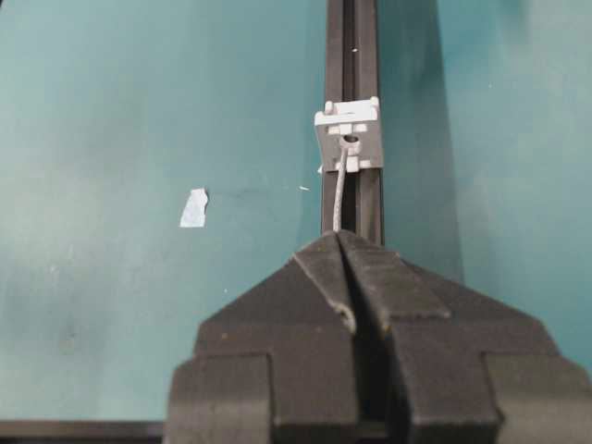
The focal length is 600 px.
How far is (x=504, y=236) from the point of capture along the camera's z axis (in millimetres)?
222

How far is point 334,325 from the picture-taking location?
0.085 m

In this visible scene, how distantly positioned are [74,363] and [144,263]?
46mm

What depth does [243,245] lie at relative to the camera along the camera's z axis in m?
0.238

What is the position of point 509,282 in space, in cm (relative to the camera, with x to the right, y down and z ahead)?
(7.7, 1.8, 21.3)

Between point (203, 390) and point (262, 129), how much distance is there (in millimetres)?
201

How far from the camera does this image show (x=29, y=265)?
0.249 m

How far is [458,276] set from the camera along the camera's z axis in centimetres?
21.7

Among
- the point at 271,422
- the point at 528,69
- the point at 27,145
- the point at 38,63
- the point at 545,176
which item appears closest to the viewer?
the point at 271,422

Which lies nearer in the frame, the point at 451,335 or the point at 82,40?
the point at 451,335

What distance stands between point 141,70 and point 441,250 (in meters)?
0.168

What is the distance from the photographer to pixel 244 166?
25.5 cm

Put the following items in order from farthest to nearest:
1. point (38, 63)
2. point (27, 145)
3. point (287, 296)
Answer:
point (38, 63) → point (27, 145) → point (287, 296)

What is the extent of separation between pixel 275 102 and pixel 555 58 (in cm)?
12.1

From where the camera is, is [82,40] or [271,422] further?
[82,40]

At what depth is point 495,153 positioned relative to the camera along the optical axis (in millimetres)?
239

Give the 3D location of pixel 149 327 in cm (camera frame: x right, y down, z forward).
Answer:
(-5.4, 3.7, 22.8)

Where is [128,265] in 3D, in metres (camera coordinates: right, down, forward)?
(-0.066, 0.014, 0.242)

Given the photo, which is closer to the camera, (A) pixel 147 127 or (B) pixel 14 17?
(A) pixel 147 127

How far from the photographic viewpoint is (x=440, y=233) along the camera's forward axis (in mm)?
226

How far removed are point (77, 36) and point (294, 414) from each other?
0.291 m

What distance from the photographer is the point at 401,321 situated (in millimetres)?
88
